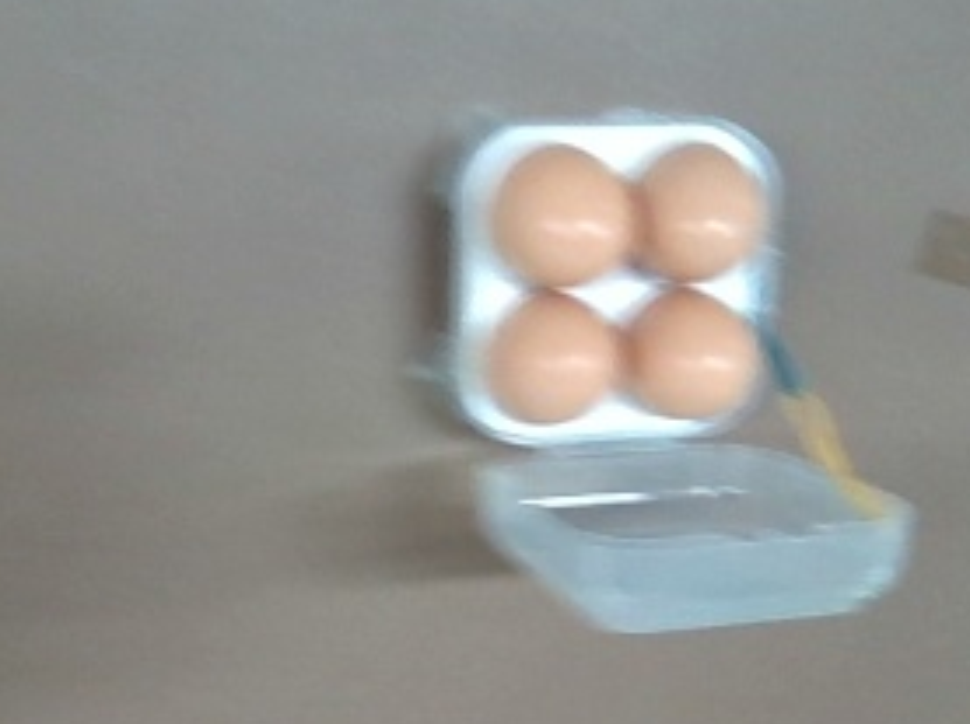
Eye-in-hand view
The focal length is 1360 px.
Query: I'd like to know the width of the orange-brown egg located at column 691, row 344. Round it.
Result: The orange-brown egg located at column 691, row 344: about 4 centimeters.
